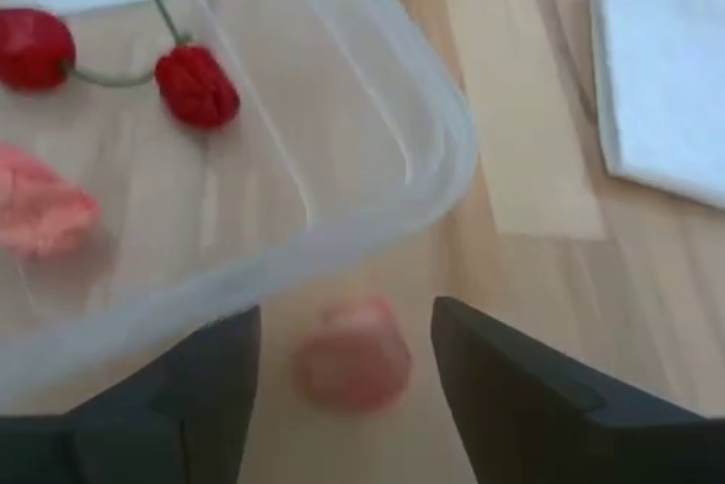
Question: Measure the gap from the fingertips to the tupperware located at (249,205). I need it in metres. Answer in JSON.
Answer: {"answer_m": 0.048}

